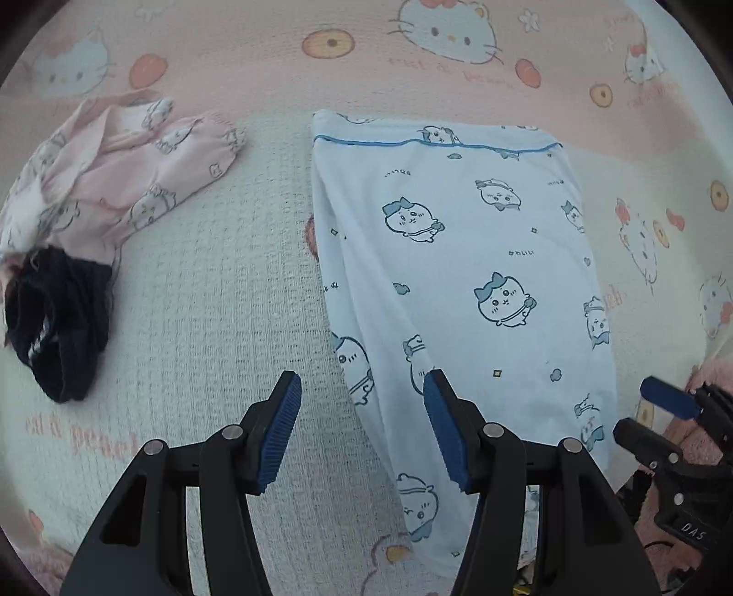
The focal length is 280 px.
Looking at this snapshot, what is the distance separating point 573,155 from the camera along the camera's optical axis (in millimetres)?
204

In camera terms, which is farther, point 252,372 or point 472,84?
point 472,84

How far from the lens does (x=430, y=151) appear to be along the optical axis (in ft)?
0.569

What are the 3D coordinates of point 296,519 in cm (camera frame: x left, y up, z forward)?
(3.0, -9.9, 10.0)

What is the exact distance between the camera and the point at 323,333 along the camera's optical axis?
13.0 cm

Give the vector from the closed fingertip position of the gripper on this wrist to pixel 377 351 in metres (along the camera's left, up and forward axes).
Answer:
(-0.007, 0.015, -0.008)

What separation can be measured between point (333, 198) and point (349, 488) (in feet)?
0.490

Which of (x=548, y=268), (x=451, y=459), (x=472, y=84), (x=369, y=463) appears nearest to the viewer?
(x=451, y=459)

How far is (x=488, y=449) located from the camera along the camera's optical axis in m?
0.066

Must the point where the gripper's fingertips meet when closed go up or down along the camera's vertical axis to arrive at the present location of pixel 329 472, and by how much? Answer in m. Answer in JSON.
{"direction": "down", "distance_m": 0.040}

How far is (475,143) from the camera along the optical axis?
0.597 ft

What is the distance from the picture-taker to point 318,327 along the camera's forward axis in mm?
131

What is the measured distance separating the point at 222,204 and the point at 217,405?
115mm

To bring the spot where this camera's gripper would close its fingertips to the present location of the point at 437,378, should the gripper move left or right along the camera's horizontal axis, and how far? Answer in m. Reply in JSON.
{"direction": "right", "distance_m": 0.028}

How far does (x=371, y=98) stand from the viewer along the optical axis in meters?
0.189

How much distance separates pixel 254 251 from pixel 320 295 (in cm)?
4.4

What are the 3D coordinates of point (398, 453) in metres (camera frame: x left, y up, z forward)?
(-0.015, -0.062, 0.107)

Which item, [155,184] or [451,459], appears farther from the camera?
[155,184]

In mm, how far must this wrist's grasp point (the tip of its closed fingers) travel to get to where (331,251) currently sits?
65

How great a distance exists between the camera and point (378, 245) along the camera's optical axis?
0.144m

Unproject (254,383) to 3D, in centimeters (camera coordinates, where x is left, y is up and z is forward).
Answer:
(5.0, -3.5, 11.9)

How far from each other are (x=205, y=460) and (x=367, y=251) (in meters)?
0.115

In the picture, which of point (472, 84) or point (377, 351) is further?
point (472, 84)

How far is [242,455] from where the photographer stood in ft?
0.239

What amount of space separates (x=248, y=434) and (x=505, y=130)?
0.282m

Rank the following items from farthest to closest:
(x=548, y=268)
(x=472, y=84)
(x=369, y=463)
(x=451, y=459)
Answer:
(x=472, y=84)
(x=548, y=268)
(x=369, y=463)
(x=451, y=459)

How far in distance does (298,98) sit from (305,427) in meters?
0.239
